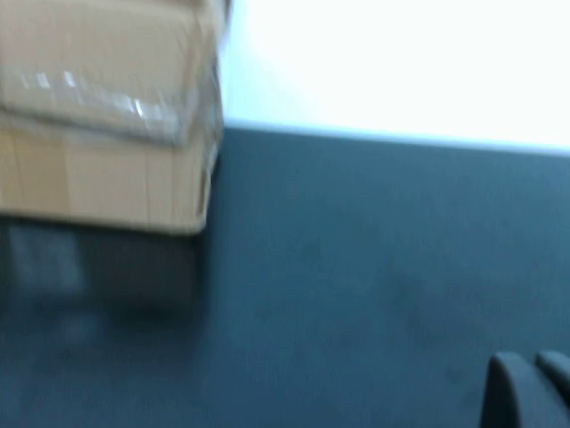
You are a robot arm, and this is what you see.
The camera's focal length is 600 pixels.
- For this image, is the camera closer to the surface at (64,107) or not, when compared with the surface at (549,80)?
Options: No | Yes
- Yes
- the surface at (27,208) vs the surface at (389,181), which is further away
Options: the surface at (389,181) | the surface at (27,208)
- the surface at (389,181)
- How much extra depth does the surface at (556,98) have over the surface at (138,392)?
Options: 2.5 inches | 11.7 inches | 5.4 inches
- 11.7 inches
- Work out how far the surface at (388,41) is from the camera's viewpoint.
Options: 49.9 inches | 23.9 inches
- 23.9 inches
